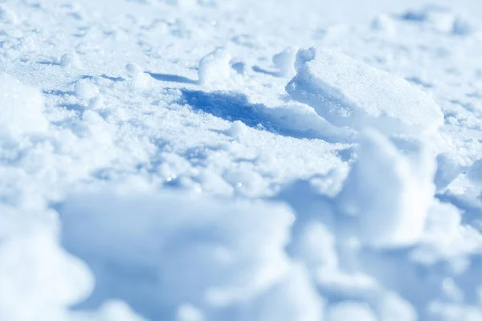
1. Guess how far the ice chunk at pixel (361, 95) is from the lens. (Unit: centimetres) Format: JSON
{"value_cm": 60.0}
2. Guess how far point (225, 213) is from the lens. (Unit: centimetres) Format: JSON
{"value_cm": 44.1}
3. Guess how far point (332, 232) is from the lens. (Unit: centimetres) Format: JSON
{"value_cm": 46.9}
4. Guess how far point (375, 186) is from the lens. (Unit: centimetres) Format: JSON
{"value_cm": 46.7}
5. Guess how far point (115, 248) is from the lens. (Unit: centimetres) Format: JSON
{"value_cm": 43.9}
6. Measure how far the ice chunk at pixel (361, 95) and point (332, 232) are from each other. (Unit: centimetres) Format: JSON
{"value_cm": 16.7}
